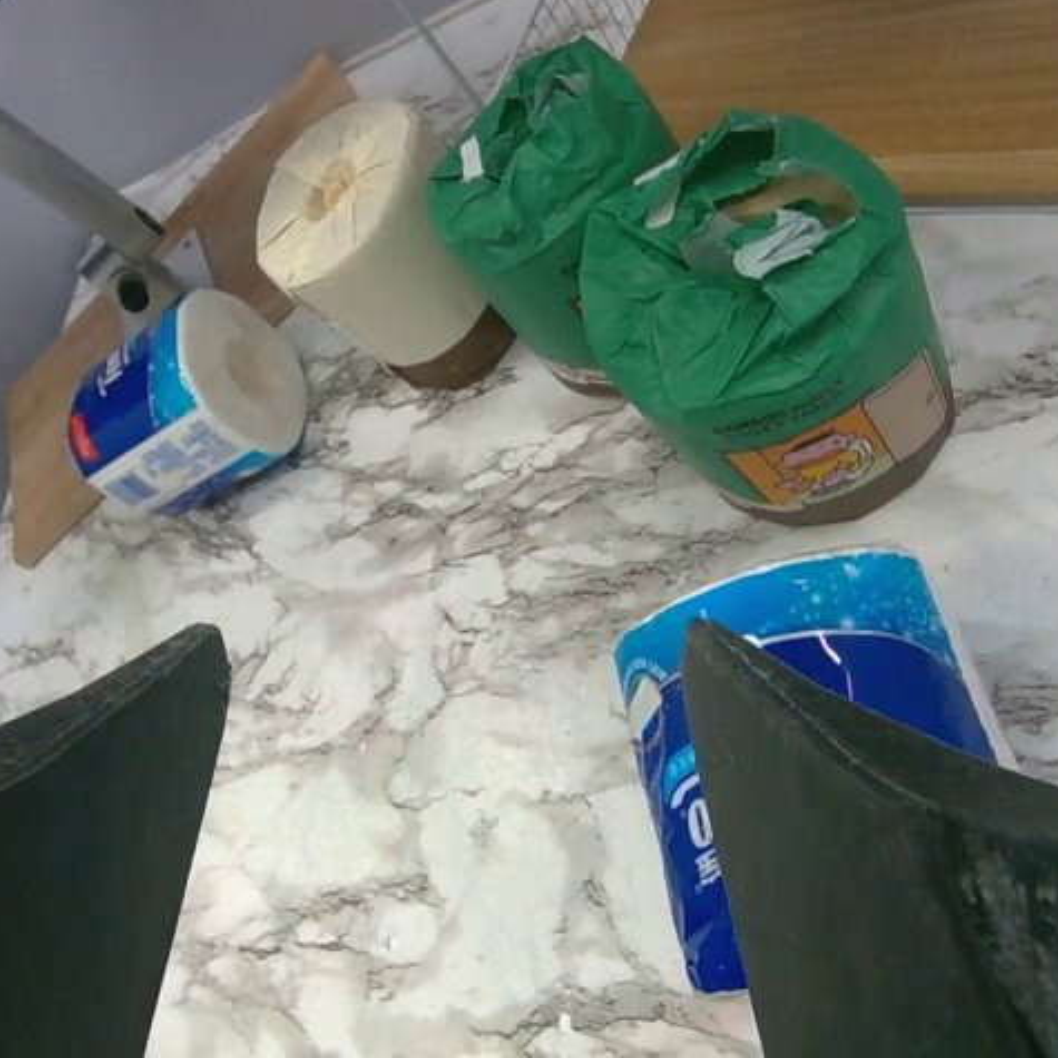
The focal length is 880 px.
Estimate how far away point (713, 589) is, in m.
0.261
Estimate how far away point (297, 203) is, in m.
0.459
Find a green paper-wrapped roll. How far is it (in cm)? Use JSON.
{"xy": [800, 368], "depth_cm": 25.9}
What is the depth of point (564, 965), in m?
0.353
